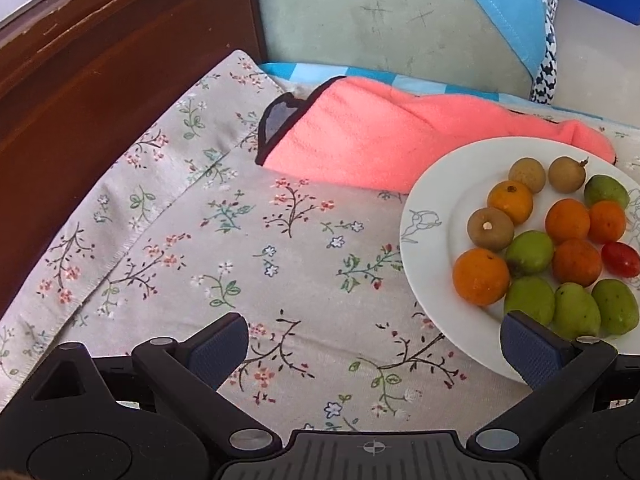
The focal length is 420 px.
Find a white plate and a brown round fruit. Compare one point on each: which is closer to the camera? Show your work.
White plate: at (458, 183), depth ≈ 29.7 cm
Brown round fruit: at (489, 226), depth ≈ 24.8 cm
Comparison: 24.8 < 29.7
Answer: brown round fruit
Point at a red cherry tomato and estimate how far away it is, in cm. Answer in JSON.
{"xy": [621, 259], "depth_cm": 23.9}
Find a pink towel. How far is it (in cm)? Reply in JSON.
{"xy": [361, 132], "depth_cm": 32.2}
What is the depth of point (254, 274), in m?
0.263
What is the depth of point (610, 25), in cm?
132.4
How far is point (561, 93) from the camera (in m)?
1.002
